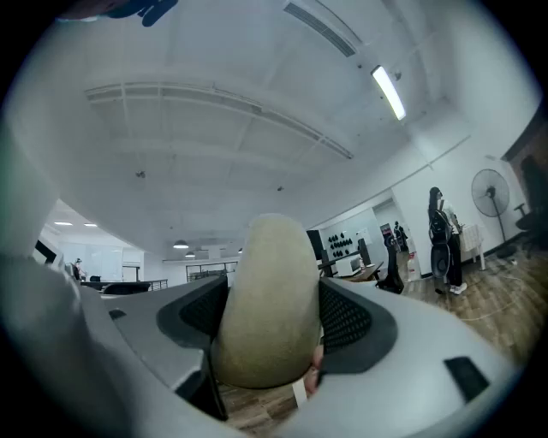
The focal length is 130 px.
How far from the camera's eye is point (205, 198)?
157.03 inches

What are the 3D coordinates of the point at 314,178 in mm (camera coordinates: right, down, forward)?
(1326, -1273, 4073)

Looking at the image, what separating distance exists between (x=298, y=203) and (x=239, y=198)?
2.180m

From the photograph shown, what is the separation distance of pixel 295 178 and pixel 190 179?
10.155 ft

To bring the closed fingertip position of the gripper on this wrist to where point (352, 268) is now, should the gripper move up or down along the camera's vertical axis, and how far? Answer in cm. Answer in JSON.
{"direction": "down", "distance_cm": 74.6}

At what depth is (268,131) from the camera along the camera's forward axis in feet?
7.613

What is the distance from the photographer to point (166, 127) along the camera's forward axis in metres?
1.633

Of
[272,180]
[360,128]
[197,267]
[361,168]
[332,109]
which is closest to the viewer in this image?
[332,109]

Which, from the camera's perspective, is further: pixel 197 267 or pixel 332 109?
pixel 197 267

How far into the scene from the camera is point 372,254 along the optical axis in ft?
13.731

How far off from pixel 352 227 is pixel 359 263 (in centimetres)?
361.8

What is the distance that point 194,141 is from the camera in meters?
2.132

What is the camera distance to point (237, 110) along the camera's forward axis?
1608 mm

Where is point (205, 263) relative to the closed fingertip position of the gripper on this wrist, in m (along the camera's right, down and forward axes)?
(-4.044, 2.738, 6.762)

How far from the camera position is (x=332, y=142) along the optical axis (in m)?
2.507

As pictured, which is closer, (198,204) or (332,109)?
(332,109)

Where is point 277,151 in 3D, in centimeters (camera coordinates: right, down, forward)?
(7.9, -155.3, 289.2)

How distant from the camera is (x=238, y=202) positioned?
4639 mm

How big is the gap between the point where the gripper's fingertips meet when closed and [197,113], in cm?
269.3

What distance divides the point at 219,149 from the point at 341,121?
2611 mm

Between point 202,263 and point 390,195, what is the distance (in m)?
9.605

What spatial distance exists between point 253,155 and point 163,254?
7638 mm

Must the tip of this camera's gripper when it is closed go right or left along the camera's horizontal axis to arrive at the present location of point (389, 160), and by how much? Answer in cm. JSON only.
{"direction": "right", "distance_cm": 261.3}

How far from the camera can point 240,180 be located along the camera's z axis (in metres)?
3.586

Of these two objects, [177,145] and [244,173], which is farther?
[244,173]

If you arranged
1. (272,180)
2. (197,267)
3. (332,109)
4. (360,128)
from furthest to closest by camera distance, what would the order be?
(197,267), (272,180), (360,128), (332,109)

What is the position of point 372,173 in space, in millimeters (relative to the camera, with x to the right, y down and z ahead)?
(2370, -1052, 2590)
